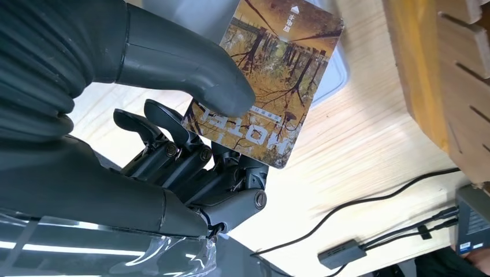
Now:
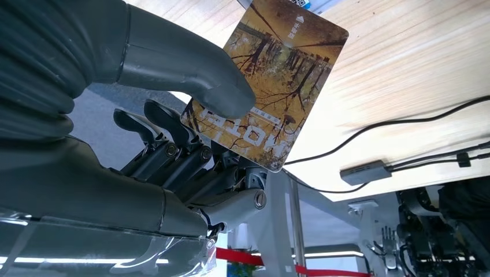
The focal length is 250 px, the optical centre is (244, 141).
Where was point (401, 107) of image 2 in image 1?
[362, 188]
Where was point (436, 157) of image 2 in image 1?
[401, 231]
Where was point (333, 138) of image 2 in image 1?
[307, 221]
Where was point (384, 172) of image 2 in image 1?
[359, 252]
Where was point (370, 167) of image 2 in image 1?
[345, 247]
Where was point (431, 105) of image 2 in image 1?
[385, 184]
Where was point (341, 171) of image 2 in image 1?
[319, 255]
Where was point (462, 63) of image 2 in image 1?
[400, 149]
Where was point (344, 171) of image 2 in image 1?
[322, 254]
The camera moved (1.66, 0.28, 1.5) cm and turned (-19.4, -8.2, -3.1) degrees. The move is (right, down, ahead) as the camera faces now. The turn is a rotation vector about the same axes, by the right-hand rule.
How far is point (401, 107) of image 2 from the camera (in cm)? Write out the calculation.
In image 1: (362, 188)
Lens distortion: small
Without the rotation = (362, 188) rotated by (19.4, 8.2, 3.1) degrees = (407, 111)
Shift in x = 407 - 401 = 6 px, too small to triangulate
Estimated depth ≈ 28.3 cm
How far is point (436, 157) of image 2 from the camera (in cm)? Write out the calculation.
In image 1: (401, 231)
Lens distortion: small
Without the rotation = (401, 231) rotated by (19.4, 8.2, 3.1) degrees = (439, 157)
Shift in x = 439 - 436 = 3 px, too small to triangulate
Estimated depth ≈ 38.0 cm
